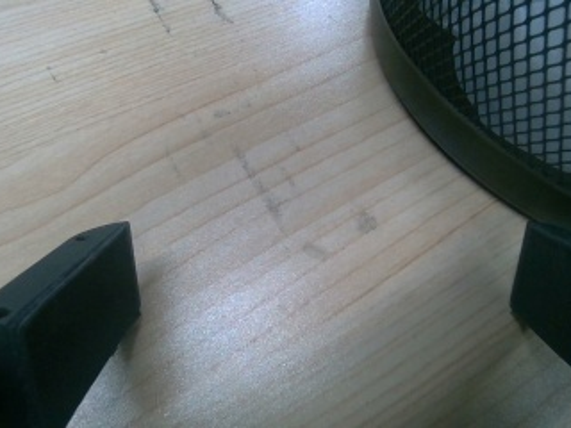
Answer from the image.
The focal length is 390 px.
Estimate depth: pixel 248,279. No need to be exact. Spell it out. -> one hundred nine millimetres
how far away is pixel 386,373 from the camera in this shot
No need to be exact. Spell it out. -> ninety-nine millimetres
How far is pixel 220,330 from me, looking through this camera? No need to be exact. Spell it out. -> one hundred four millimetres
Which object lies further away from the lens, pixel 136,77 or pixel 420,300? -> pixel 136,77
Compute the depth of pixel 13,227 in camera coordinates. No need to be exact. Spell it out. -> one hundred fifteen millimetres
What's the z-distance of pixel 307,31 from the camera? No need to be exact. Spell it out. -> one hundred forty-eight millimetres
how far is pixel 248,279 from pixel 13,227 in real life
No need to be exact. Spell it out. -> seventy-three millimetres
Can you measure pixel 420,300 to pixel 220,330? No need to be exact. Spell it out. -> fifty-five millimetres
